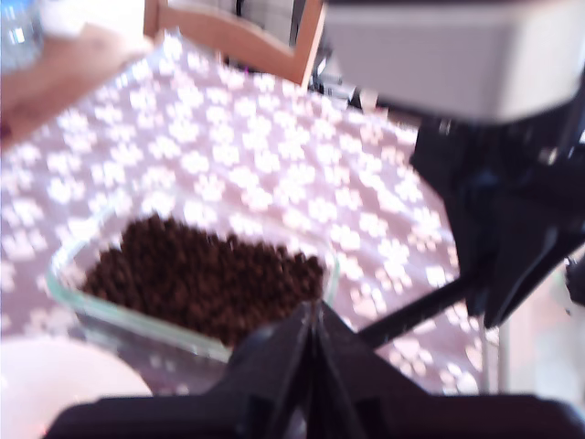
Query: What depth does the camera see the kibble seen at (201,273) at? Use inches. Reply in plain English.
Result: The depth of the kibble seen at (201,273) is 12.7 in.
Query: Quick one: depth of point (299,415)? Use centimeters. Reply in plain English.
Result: The camera sees point (299,415) at a depth of 10.1 cm.
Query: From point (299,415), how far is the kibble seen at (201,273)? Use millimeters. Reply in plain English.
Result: The distance from point (299,415) to the kibble seen at (201,273) is 236 mm.
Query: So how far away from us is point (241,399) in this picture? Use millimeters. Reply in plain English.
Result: Relative to the camera, point (241,399) sits at a depth of 58 mm.
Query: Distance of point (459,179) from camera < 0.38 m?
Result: Yes
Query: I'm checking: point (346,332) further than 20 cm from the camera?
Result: No
